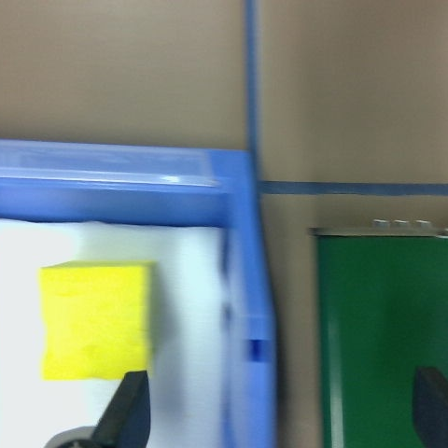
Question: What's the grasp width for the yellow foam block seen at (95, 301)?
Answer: 58 millimetres

